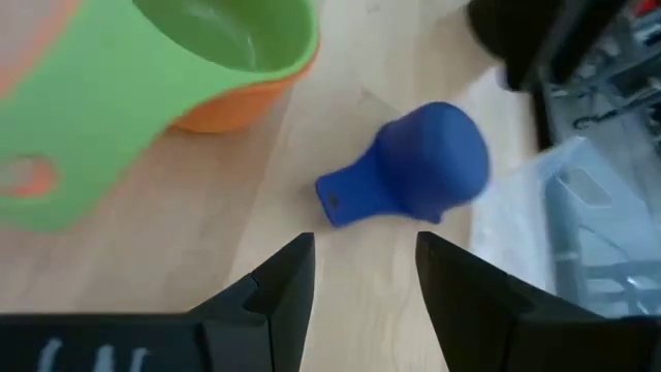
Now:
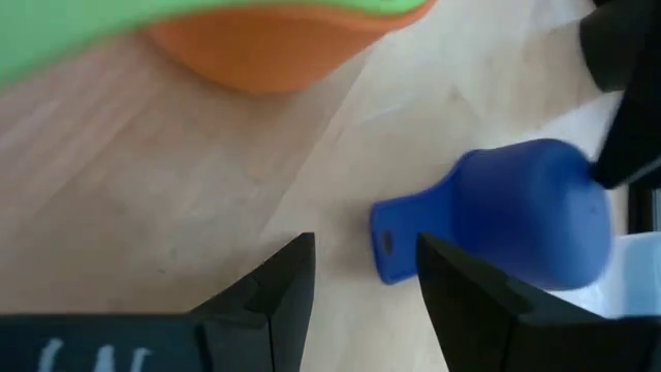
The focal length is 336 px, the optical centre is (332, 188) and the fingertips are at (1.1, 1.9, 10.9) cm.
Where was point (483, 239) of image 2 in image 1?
[403, 188]
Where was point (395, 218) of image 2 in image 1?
[335, 186]
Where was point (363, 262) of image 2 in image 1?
[318, 220]
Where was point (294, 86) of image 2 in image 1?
[247, 122]
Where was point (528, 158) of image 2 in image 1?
[419, 119]
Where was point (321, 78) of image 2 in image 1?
[263, 113]
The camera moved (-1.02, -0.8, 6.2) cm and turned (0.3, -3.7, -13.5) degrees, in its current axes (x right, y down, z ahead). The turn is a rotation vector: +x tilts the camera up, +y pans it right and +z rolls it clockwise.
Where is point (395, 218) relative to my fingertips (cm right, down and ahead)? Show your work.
Same point in image 1: (335, 186)
Lens distortion: small
Without the rotation = (335, 186) rotated by (-0.3, 3.7, 13.5) degrees = (357, 191)
Disparity in x = 357 - 395 = -38 px
Pixels from centre = 357 - 332 = 25 px
Depth = (focal length * move right - pixels from centre * move ahead) / disparity = (336 * (-1.02) - 25 * 6.2) / (-38) = (-342.72 - 155) / (-38) = -497.72 / (-38) = 13.1 cm
Right of the camera = (x - centre x) * depth / focal length = (395 - 332) * 13.1 / 336 = 2.5 cm
Down from the camera = (y - centre y) * depth / focal length = (218 - 188) * 13.1 / 336 = 1.2 cm
From the fingertips = (right, down, depth) - fingertips = (2.5, 1.2, 13.1) - (1.1, 1.9, 10.9) = (1.4, -0.7, 2.2) cm
Would the fingertips close on that exact spot? no
